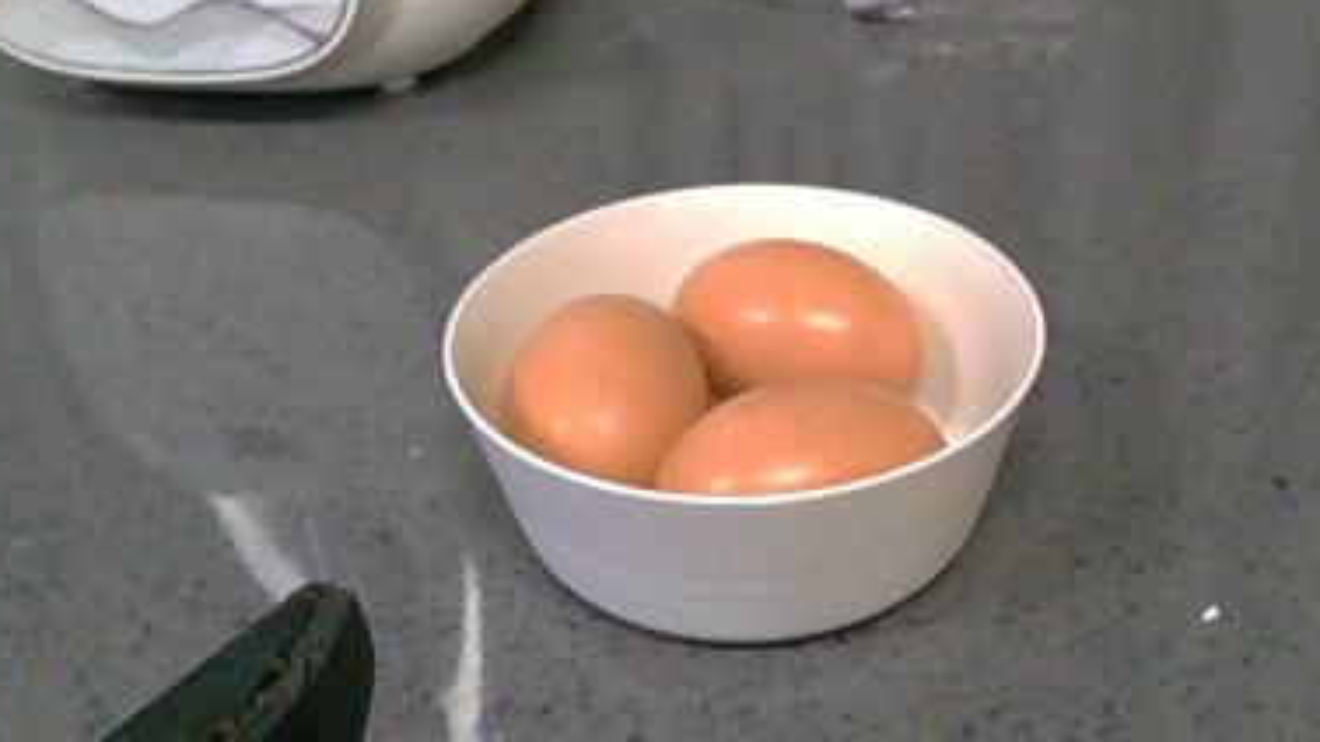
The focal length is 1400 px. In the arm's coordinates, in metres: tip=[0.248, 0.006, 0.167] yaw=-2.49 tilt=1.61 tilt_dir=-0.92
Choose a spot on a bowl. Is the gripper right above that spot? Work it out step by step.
Bowl: pixel (726, 561)
Spot straight below the gripper: below the picture
Gap right in the picture: about -0.024 m
Gap up in the picture: about 0.111 m
Picture right, in the arm's axes = (cos(yaw), sin(yaw)) = (cos(-2.49), sin(-2.49)) = (-0.795, -0.606)
Picture up, in the arm's axes = (-sin(yaw), cos(yaw)) = (0.606, -0.795)
Move = gap right * picture right + gap up * picture up = -0.024 * (-0.795, -0.606) + 0.111 * (0.606, -0.795) = (0.086, -0.074) m
Target = tip + move = (0.248, 0.006) + (0.086, -0.074) = (0.334, -0.068) m
Distance to move = sqrt(0.086^2 + (-0.074)^2) = 0.113 m
Lined up (within 0.02 m)? 0.113 >= 0.02, so no
